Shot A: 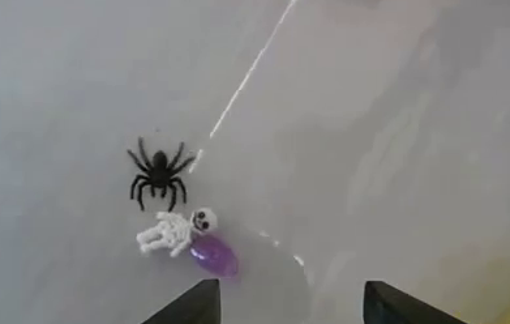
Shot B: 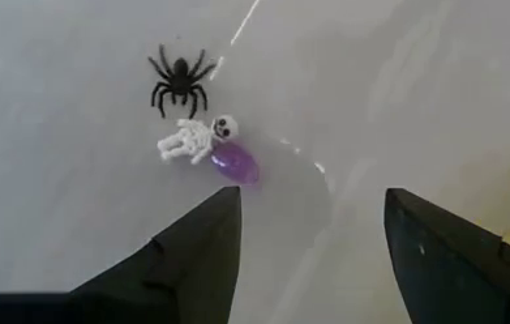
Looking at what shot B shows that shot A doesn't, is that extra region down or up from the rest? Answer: down
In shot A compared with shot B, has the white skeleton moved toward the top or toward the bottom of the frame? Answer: toward the bottom
